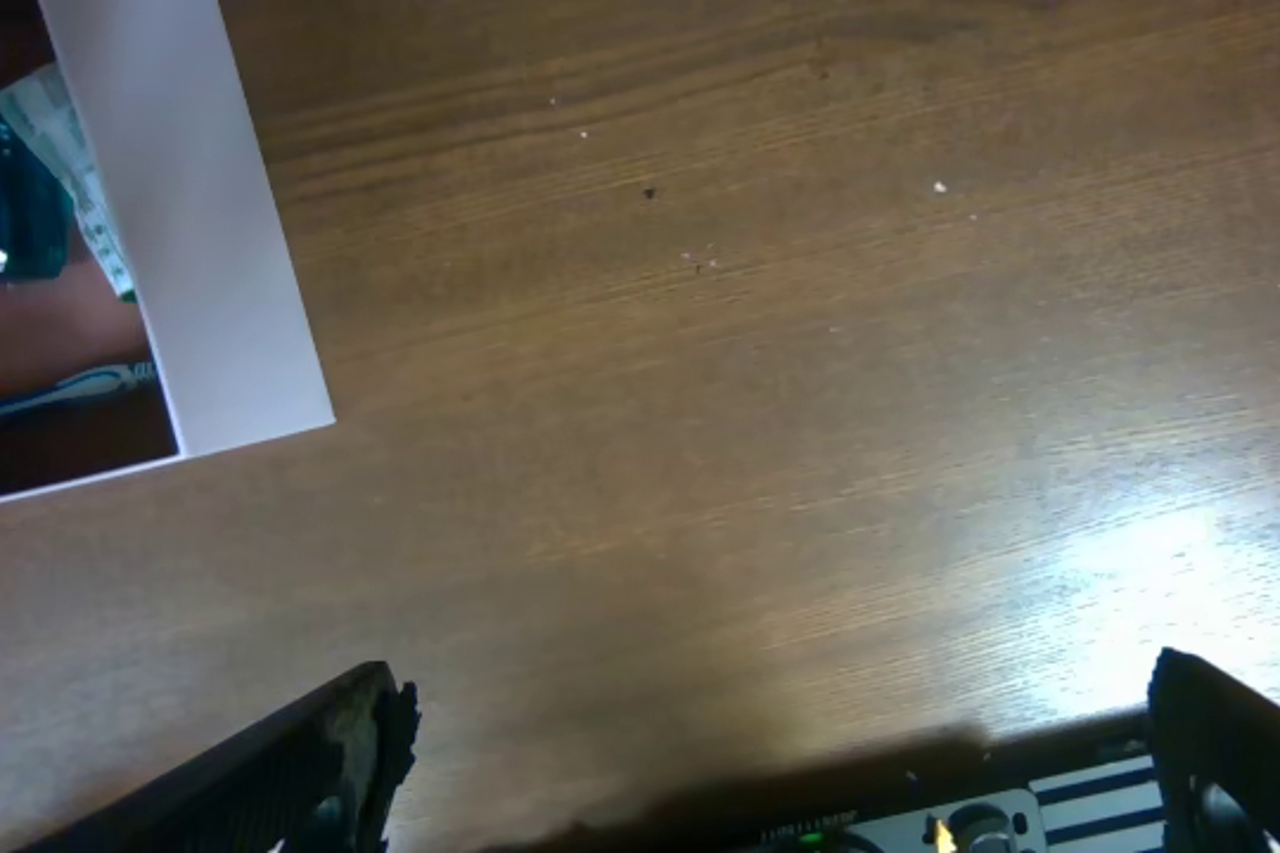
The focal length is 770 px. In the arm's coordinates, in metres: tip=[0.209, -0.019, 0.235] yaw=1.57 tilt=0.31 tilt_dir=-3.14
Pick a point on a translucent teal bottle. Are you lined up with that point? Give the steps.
Translucent teal bottle: at (34, 209)
Spot straight below the gripper: (751, 439)
Offset right in the picture: about -0.289 m
Offset up in the picture: about 0.095 m
Picture right, in the arm's axes = (cos(yaw), sin(yaw)) = (cos(1.57), sin(1.57)) = (0.001, 1.000)
Picture up, in the arm's axes = (-sin(yaw), cos(yaw)) = (-1.000, 0.001)
Move = offset right * picture right + offset up * picture up = -0.289 * (0.001, 1.000) + 0.095 * (-1.000, 0.001) = (-0.095, -0.289) m
Goal = tip + move = (0.209, -0.019) + (-0.095, -0.289) = (0.114, -0.308) m
Length of the move = sqrt((-0.095)^2 + (-0.289)^2) = 0.304 m
Lined up (within 0.02 m)? 0.304 >= 0.02, so no
